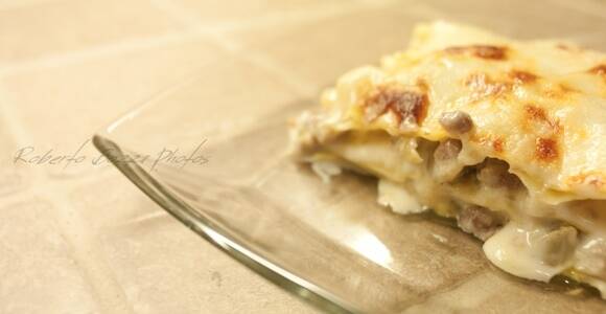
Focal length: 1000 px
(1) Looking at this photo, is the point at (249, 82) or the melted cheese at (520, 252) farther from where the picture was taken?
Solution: point at (249, 82)
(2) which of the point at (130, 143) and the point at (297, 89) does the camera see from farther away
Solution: point at (297, 89)
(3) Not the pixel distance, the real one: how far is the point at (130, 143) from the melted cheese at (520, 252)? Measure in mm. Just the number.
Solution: 113
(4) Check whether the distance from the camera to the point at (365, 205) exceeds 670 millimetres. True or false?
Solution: false
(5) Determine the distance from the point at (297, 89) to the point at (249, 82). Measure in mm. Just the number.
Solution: 19
